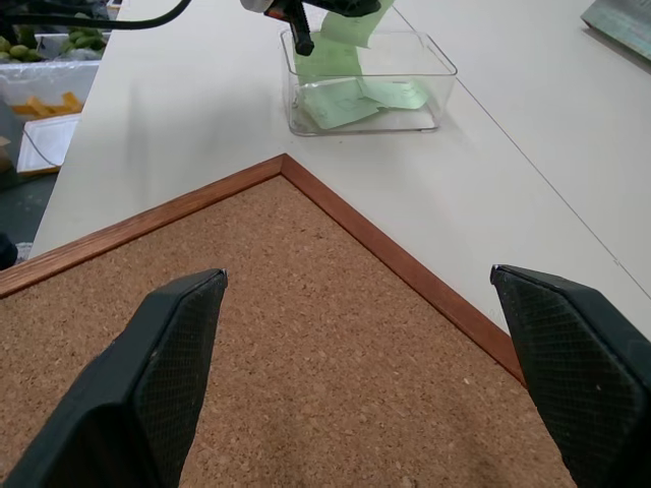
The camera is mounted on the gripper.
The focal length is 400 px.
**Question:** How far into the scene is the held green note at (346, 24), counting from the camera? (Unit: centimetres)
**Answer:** 33.8

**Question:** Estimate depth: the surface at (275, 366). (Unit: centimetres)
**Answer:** 19.4

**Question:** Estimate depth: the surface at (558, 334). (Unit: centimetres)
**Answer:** 7.6

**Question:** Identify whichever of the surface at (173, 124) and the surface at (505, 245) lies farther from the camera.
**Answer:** surface at (173, 124)

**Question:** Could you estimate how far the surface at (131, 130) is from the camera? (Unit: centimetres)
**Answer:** 33.1

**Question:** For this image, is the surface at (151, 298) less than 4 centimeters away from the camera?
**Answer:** No

